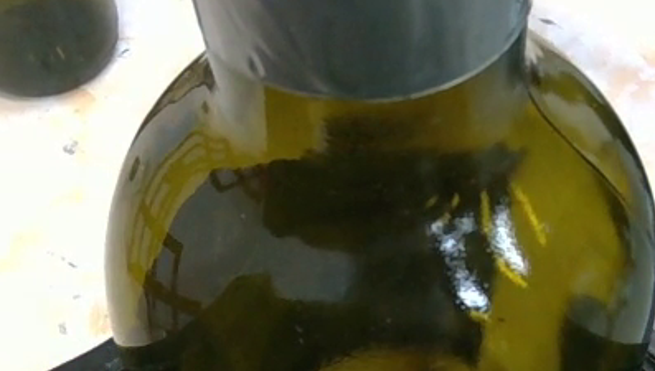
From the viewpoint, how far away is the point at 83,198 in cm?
31.5

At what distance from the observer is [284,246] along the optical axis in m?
0.080

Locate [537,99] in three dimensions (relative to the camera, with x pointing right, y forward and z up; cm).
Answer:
(2.5, 8.3, 1.0)

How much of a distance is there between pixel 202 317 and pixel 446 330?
2.9 centimetres

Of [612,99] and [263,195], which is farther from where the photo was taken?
[612,99]

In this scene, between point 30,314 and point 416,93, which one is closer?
point 416,93

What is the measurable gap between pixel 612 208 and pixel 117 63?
0.307m

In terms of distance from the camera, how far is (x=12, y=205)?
0.312m

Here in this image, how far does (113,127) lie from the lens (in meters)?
0.334

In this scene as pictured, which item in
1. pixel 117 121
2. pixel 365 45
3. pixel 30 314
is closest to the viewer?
pixel 365 45

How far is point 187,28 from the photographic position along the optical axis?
1.206ft

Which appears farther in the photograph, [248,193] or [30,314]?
[30,314]

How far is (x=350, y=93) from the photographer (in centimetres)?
7.0

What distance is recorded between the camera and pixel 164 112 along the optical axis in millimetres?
95

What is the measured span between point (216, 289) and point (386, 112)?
0.096 ft

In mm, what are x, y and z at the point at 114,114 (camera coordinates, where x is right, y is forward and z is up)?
(-97, 339, 32)

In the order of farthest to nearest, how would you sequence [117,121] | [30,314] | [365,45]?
1. [117,121]
2. [30,314]
3. [365,45]

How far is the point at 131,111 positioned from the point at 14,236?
0.250 ft

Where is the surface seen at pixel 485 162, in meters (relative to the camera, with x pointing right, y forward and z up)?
(0.018, 0.078, 0.003)

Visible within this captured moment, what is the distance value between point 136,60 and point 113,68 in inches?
0.45

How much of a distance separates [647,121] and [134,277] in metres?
0.310

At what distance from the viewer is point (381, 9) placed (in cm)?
6.4

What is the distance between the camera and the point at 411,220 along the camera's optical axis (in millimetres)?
77
